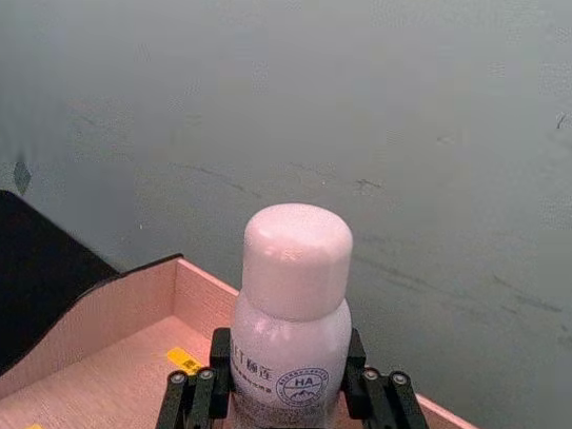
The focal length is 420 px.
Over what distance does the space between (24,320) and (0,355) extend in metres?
0.054

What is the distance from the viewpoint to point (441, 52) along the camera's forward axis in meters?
0.265

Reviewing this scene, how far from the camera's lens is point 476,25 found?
9.86 inches

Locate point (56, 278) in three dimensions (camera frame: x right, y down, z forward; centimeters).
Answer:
(-29.0, 8.1, 50.7)

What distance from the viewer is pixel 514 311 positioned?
0.273m

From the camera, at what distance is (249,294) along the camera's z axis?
0.416 feet

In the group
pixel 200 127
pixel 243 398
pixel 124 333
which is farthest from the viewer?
pixel 200 127

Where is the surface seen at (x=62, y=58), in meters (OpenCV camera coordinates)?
(-0.299, -0.209, 0.537)

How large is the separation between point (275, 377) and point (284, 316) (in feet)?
0.072

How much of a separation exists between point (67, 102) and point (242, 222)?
341 mm

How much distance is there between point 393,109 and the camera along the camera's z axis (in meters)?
0.291

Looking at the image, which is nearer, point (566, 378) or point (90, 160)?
point (566, 378)

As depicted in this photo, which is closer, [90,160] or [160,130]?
[160,130]

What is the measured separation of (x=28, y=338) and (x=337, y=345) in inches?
15.77

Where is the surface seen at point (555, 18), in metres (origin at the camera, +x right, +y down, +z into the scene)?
(0.145, -0.106, 0.228)

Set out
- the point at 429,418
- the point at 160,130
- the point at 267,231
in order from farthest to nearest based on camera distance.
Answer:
the point at 160,130 → the point at 429,418 → the point at 267,231

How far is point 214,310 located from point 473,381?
0.193 metres

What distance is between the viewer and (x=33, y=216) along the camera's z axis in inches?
25.74

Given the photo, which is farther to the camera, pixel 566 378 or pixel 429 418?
pixel 566 378

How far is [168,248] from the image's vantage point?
48.3 centimetres

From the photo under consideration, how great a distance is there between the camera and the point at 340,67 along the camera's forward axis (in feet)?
1.008

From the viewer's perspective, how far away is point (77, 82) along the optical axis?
52.8 cm

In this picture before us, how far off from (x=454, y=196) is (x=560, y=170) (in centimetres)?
6.0
